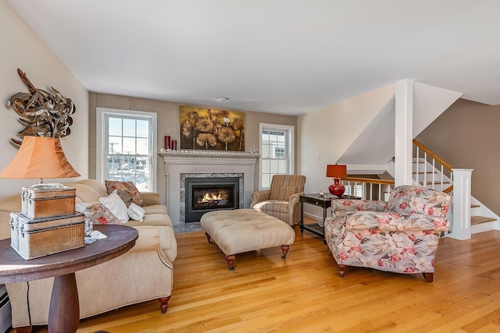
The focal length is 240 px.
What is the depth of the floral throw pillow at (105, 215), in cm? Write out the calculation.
Opposite edges: (93, 202), (117, 224)
Physical size ≈ 24.8 cm
Apparent size = sqrt((117 - 93)^2 + (224 - 202)^2) = 33 px
Distance = focal length * physical size / apparent size = 240 * 24.8 / 33 = 180.4 cm
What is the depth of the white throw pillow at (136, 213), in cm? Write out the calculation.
Opposite edges: (134, 203), (134, 220)
Physical size ≈ 19.4 cm
Apparent size = 220 - 203 = 17 px
Distance = focal length * physical size / apparent size = 240 * 19.4 / 17 = 273.9 cm
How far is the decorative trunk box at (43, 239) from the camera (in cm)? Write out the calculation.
Opposite edges: (10, 235), (84, 235)
Physical size ≈ 35.2 cm
Apparent size = 84 - 10 = 74 px
Distance = focal length * physical size / apparent size = 240 * 35.2 / 74 = 114.2 cm
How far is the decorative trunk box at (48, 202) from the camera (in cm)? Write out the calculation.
Opposite edges: (21, 203), (75, 202)
Physical size ≈ 26.8 cm
Apparent size = sqrt((75 - 21)^2 + (203 - 202)^2) = 54 px
Distance = focal length * physical size / apparent size = 240 * 26.8 / 54 = 119.1 cm
